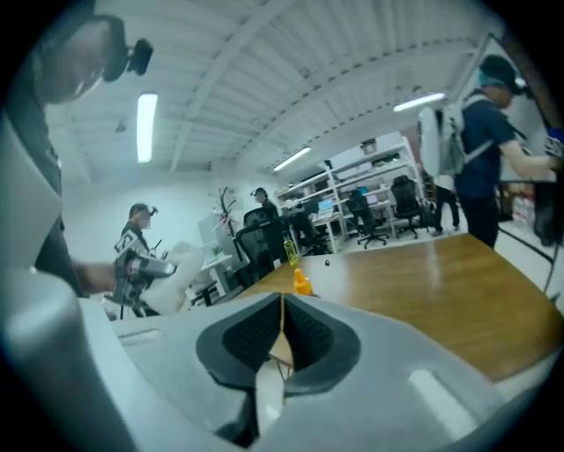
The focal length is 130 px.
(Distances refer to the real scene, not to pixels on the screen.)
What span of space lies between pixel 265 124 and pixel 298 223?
2.177m

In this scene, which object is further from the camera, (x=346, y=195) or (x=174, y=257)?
(x=346, y=195)

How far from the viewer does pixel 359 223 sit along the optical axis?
2.334m

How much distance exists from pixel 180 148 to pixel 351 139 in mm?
4081

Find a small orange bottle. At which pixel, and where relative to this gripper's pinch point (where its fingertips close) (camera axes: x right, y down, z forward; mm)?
(301, 282), offset (41, 50, 126)

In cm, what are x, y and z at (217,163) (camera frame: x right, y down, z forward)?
(-168.5, -161.3, 303.8)

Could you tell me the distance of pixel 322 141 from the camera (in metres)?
3.304

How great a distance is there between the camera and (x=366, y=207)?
2103 millimetres

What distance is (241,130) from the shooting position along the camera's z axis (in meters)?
2.288

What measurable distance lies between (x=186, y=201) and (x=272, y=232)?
2.402 meters

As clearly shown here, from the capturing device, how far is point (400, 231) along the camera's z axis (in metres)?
2.258

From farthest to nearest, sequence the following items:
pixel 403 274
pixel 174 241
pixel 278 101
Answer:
pixel 174 241 → pixel 278 101 → pixel 403 274

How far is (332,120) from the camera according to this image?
2620mm

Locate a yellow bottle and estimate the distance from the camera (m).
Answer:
(288, 252), 0.776 m

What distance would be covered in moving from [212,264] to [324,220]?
7.228 ft

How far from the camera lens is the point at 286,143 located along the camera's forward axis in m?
3.294

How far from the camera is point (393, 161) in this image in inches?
95.70

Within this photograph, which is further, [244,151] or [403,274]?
[244,151]

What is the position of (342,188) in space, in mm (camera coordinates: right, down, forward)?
(1711, -1101, 3585)
